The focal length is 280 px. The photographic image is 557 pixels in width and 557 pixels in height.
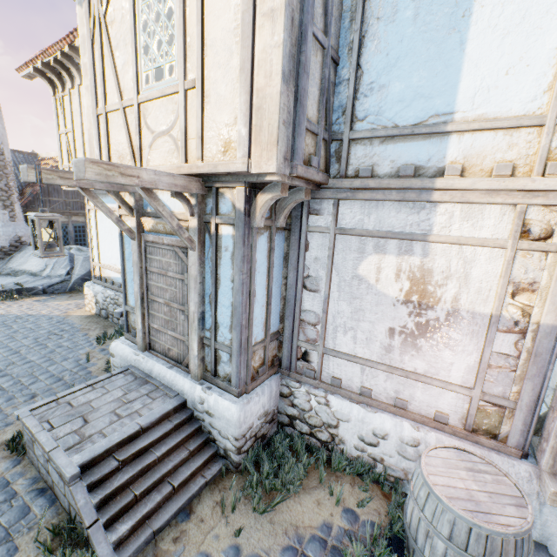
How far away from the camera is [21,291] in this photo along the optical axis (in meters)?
10.6

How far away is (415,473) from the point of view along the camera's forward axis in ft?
9.86

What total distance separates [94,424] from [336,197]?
4395mm

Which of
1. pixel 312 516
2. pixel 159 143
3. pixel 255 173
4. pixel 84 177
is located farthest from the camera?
pixel 159 143

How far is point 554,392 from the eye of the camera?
304 centimetres

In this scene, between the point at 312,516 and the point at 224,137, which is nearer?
the point at 224,137

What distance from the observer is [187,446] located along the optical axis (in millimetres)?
3854

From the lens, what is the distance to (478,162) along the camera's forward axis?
3.00 meters

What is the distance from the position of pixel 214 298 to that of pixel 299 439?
2.54 meters

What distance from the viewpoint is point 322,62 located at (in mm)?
3201

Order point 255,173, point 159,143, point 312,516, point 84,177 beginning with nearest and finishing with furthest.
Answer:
point 84,177 → point 255,173 → point 312,516 → point 159,143

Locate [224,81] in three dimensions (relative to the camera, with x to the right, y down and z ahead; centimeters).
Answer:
(-60, -218, 309)

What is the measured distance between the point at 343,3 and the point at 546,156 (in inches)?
113

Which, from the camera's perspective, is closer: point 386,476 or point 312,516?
point 312,516

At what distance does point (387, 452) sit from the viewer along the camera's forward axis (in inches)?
150

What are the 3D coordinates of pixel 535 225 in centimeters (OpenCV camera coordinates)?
(265, -54, 287)

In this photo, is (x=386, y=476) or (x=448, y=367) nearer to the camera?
(x=448, y=367)

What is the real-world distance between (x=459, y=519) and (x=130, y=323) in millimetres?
5523

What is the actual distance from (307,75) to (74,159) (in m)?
2.47

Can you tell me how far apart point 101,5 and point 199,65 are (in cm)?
242

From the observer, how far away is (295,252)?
13.7 ft

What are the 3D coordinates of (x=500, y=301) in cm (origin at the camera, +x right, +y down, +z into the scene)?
(246, 25, 308)

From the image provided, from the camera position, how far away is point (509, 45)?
2.74 metres
